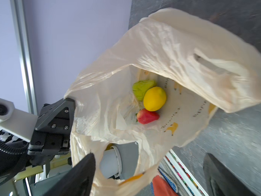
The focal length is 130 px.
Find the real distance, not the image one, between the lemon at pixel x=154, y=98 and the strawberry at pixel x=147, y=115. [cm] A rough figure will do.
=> 6 centimeters
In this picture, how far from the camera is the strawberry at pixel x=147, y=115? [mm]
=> 401 millimeters
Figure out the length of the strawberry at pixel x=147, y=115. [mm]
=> 66 millimeters
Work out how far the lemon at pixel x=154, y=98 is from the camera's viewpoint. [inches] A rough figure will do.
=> 15 inches
